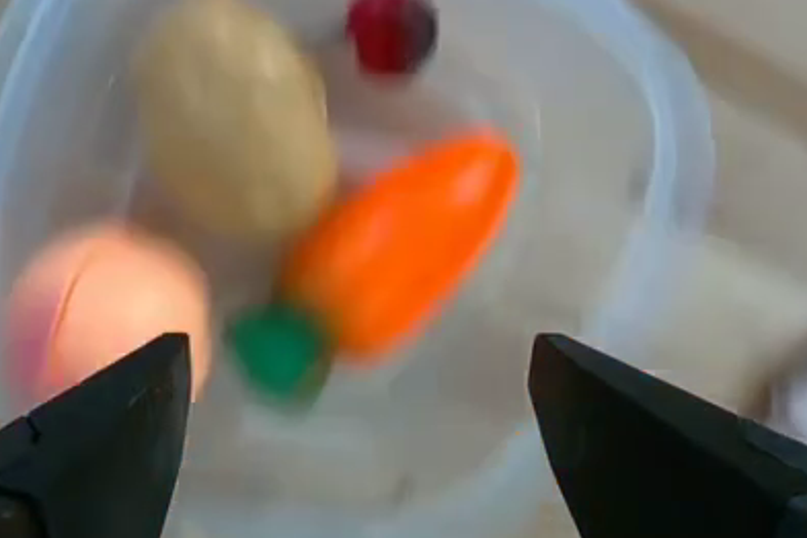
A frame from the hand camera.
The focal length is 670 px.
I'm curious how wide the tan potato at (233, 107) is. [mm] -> 45 mm.
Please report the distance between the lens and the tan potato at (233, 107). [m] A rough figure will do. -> 0.14 m.
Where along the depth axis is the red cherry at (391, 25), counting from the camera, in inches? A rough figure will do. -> 6 in.
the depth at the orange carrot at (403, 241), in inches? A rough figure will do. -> 6 in.
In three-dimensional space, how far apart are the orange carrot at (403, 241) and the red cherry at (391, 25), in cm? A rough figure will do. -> 5 cm.
